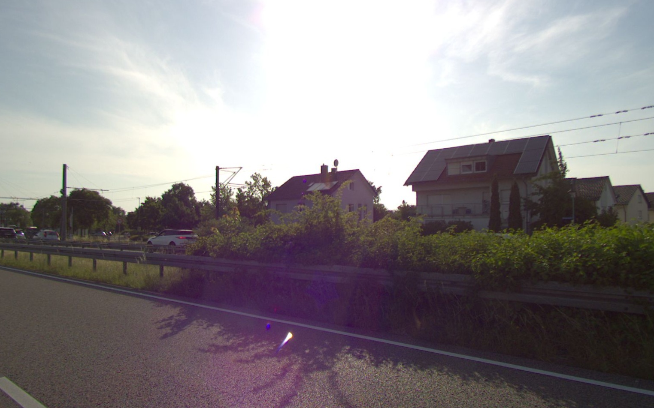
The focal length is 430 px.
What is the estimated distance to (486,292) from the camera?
5.79 m

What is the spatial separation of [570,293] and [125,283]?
979cm

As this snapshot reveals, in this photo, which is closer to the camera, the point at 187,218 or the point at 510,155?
the point at 510,155

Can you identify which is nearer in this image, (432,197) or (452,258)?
(452,258)

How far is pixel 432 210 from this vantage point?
145ft

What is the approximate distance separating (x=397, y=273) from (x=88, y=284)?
8.51m

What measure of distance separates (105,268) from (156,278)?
161 inches

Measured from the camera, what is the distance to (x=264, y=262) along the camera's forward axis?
26.5 feet

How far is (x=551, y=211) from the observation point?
32.7 m

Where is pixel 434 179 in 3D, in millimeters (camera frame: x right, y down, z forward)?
(10374, -2301, 42861)

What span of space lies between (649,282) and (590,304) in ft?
1.98

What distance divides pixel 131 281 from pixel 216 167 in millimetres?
25542

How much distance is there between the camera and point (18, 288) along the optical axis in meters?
9.85

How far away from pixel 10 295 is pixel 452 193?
39.3 m

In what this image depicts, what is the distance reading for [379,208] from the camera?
77.8 meters

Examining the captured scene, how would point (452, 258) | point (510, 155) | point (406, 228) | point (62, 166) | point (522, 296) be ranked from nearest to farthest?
point (522, 296)
point (452, 258)
point (406, 228)
point (510, 155)
point (62, 166)

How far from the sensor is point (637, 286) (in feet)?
16.0

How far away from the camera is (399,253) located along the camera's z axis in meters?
6.89

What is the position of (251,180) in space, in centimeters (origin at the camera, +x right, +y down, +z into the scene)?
(-1334, -403, 7459)

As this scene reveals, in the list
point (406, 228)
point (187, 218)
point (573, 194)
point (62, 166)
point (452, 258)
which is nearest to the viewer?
point (452, 258)

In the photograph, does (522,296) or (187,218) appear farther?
(187,218)

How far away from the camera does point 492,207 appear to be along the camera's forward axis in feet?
131

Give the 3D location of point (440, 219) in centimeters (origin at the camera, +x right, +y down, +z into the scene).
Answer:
(1082, 150, 4217)
